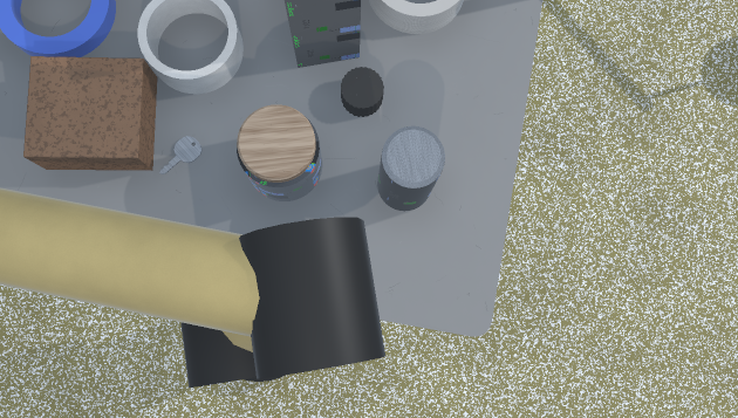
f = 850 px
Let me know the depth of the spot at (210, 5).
82.2 cm from the camera.
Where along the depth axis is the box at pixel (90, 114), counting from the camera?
Approximately 77.6 cm.
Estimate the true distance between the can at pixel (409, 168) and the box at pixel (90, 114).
I'd say 30.0 cm.
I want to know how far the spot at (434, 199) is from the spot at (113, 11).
About 36.7 cm.
